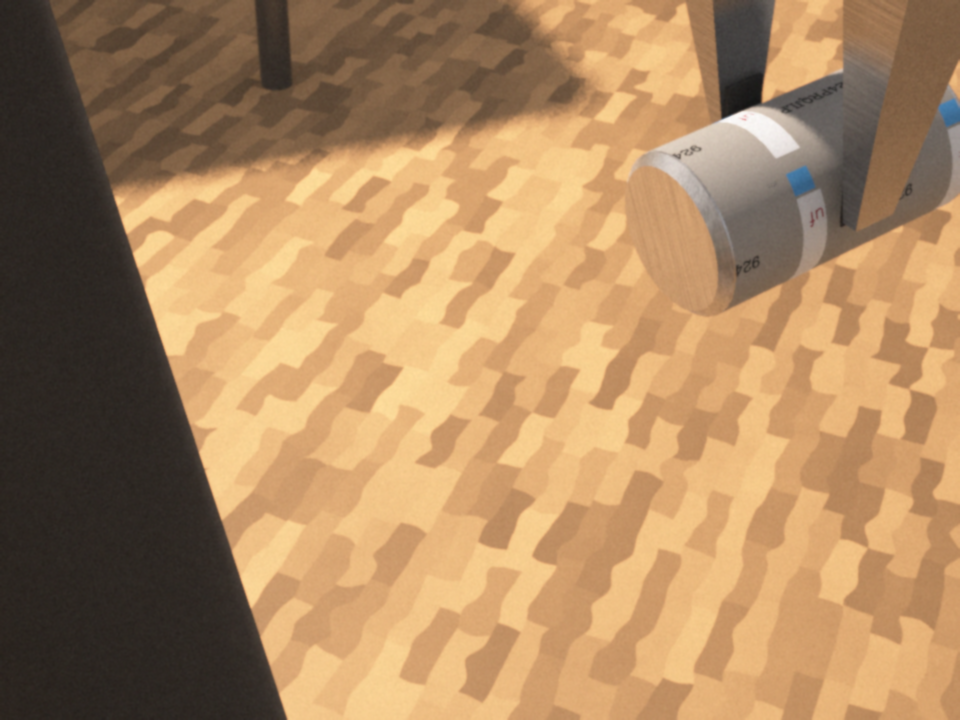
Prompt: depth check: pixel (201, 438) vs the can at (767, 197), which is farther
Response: pixel (201, 438)

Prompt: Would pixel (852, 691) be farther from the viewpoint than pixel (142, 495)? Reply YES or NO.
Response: YES

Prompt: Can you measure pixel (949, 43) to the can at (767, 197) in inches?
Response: 3.2in

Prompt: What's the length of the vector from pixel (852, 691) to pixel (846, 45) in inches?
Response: 16.2in

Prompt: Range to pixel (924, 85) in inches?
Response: 19.0in

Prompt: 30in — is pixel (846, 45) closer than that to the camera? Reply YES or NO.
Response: YES

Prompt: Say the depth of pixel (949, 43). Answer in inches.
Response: 18.6in

